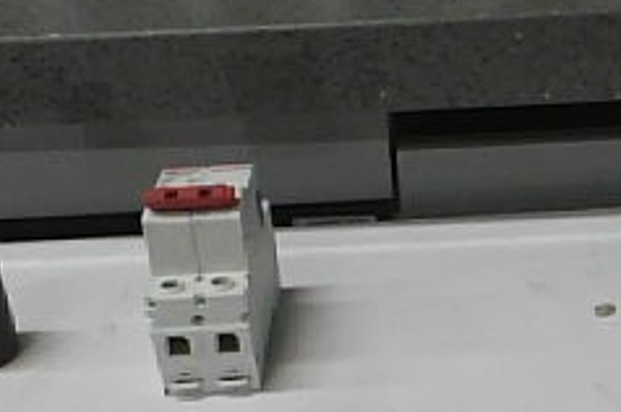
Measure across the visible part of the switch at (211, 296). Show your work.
Physical span ≈ 8.4 cm
Edge pixels: (207, 165), (214, 394)
Span in the image = √((214 - 207)² + (394 - 165)²) = 229 px
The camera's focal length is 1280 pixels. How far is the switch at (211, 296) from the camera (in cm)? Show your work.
Distance from the camera = focal length × physical span / span in the image = 1280 × 8.4 / 229 = 47.0 cm
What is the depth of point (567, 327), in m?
0.493
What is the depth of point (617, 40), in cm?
52.5
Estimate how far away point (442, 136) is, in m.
0.583
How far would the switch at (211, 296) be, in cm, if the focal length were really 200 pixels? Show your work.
Distance from the camera = focal length × physical span / span in the image = 200 × 8.4 / 229 = 7.3 cm
